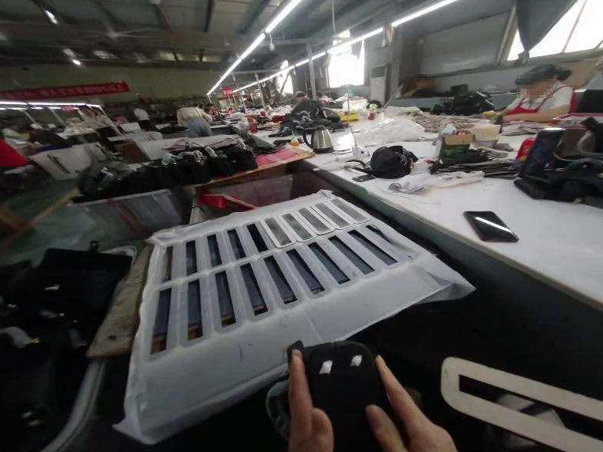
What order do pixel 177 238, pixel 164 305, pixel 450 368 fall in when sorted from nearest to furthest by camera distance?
pixel 450 368 → pixel 164 305 → pixel 177 238

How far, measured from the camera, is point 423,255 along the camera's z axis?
67.7 cm

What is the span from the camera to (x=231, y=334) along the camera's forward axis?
57.0cm

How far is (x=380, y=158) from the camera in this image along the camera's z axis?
3.308 feet

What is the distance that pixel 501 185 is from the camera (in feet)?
2.685

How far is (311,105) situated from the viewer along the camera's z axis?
2.435m

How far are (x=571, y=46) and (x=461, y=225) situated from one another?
15.669ft

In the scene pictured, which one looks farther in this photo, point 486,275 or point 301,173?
point 301,173

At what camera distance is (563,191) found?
0.681 meters

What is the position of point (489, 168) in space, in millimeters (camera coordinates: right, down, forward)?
(749, -305, 895)

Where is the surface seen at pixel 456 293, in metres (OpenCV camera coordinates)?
(0.377, 0.215, 0.579)

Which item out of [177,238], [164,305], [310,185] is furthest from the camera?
[310,185]

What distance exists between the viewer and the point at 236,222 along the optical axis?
3.237ft

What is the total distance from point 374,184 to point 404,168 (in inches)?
5.99

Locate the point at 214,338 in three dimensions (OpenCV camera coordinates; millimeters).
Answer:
(-189, 327, 568)

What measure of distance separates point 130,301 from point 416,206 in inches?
36.87

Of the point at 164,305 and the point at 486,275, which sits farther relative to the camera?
the point at 164,305

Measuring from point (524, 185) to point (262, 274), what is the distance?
96.4 cm

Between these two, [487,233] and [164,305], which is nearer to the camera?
[487,233]

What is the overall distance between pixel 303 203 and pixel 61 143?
7828 millimetres

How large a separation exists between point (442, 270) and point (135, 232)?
1.603 meters

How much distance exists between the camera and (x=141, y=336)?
596 mm

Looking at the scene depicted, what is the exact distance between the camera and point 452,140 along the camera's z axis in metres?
0.985
